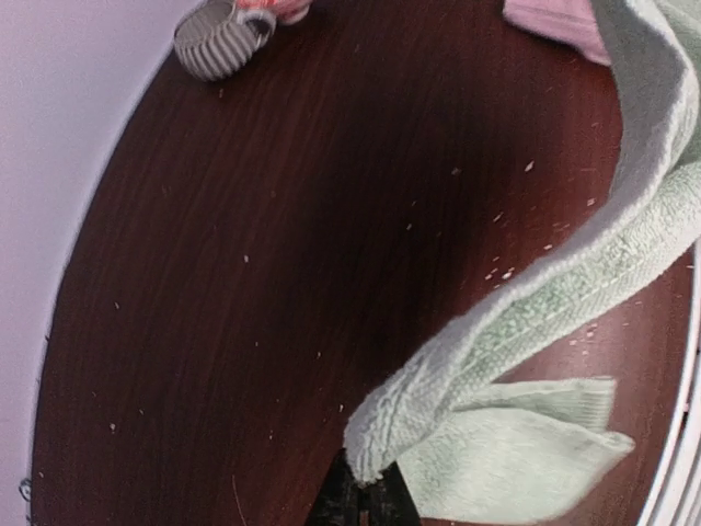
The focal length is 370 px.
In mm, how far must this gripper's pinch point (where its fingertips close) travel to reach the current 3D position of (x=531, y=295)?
66

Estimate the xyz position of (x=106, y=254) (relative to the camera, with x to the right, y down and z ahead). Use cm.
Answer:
(-30.8, -2.4, 37.6)

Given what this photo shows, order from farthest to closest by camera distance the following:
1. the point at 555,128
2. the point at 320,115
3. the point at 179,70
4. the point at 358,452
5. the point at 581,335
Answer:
the point at 179,70
the point at 320,115
the point at 555,128
the point at 581,335
the point at 358,452

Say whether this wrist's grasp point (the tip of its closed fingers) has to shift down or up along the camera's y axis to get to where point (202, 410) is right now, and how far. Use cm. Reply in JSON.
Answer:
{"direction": "down", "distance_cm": 7.4}

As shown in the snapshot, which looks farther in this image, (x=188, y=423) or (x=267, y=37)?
(x=267, y=37)

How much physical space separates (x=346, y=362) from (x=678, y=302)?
0.303 meters

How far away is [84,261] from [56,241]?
79 millimetres

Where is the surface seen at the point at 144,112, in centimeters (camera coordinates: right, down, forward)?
(-30.2, -22.7, 42.2)

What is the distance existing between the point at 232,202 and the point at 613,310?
0.367m

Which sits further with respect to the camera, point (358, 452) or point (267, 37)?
point (267, 37)

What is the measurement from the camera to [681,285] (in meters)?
0.245

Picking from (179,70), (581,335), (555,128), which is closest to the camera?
(581,335)

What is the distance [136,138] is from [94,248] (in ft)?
0.512

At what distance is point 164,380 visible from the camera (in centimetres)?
32.3

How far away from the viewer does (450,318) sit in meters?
0.285

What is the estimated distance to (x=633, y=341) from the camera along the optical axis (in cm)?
24.7

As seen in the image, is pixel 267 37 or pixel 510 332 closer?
pixel 510 332

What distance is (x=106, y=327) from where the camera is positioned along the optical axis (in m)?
0.353

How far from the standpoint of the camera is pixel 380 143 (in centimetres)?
33.2

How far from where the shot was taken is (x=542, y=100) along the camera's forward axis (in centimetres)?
31.0

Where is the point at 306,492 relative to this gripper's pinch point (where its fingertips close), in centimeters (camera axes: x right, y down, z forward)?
(-4.7, 13.3, 18.1)

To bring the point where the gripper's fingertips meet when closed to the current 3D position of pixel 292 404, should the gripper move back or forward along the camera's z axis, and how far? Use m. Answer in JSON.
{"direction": "forward", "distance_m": 0.201}

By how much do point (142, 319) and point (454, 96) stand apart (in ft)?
1.292

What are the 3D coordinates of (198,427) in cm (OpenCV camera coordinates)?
(-15.2, 14.5, 30.5)

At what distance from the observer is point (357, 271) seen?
1.013ft

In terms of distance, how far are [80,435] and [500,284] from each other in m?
0.495

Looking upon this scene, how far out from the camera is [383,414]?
9.6 centimetres
